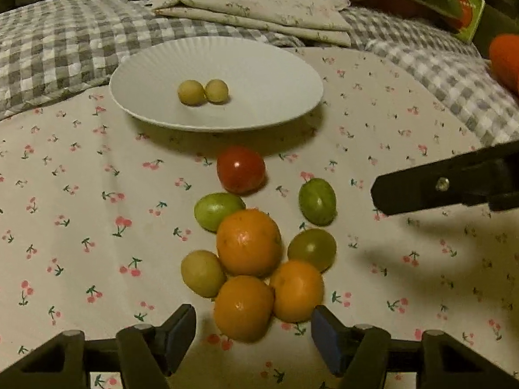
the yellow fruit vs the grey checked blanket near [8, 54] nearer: The yellow fruit
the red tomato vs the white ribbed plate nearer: The red tomato
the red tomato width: 3.7 cm
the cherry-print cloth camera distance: 20.9 cm
